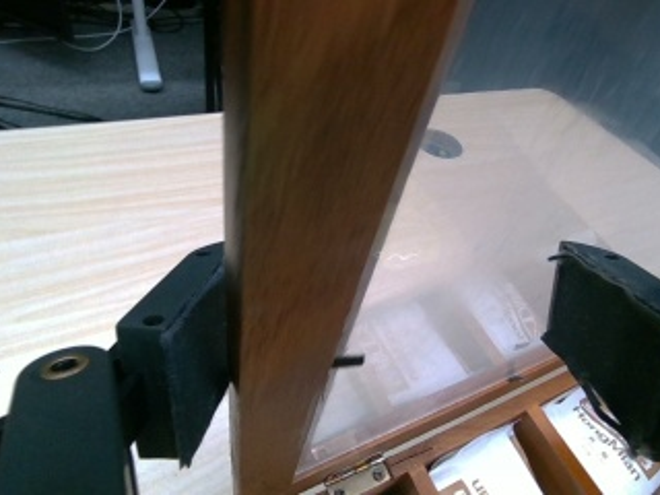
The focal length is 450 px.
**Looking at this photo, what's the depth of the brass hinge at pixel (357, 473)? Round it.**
17 centimeters

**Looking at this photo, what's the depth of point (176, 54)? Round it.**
169 centimeters

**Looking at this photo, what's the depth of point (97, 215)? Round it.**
30 centimeters

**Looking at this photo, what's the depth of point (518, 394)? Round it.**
19 centimeters

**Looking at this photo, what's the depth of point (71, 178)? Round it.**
32 centimeters

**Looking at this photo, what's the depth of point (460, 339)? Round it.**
12 centimeters

